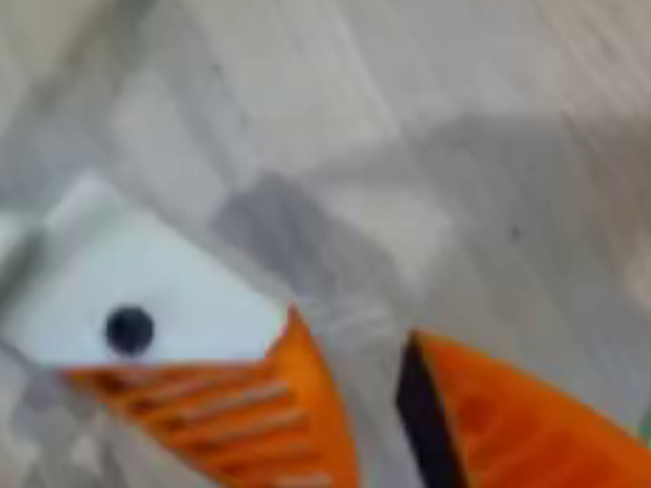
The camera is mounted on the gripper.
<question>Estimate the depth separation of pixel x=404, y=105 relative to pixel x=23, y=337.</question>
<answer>0.171 meters</answer>
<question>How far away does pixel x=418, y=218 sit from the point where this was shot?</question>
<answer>0.375 meters</answer>
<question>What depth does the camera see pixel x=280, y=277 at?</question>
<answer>0.382 meters</answer>
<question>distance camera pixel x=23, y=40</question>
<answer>0.384 meters</answer>
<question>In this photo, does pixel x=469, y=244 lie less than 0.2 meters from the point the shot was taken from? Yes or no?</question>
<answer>no</answer>
